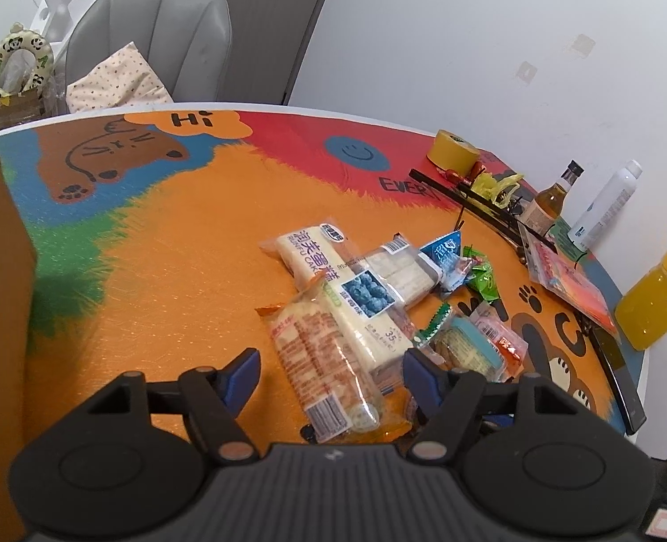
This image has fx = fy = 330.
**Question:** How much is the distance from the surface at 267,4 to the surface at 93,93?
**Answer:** Approximately 125.2 cm.

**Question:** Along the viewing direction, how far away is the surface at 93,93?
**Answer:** Close to 58.6 cm.

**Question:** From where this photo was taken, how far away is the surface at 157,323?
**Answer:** About 18.0 cm from the camera.

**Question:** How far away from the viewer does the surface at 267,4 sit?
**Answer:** 132.4 cm from the camera.

